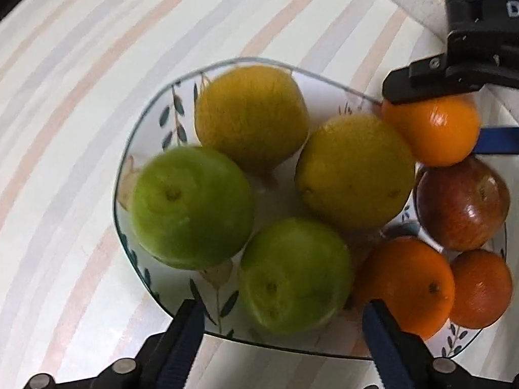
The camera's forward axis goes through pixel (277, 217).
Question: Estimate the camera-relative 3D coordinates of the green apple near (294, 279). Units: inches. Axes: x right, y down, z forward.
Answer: [0.2, 0.9, 4.8]

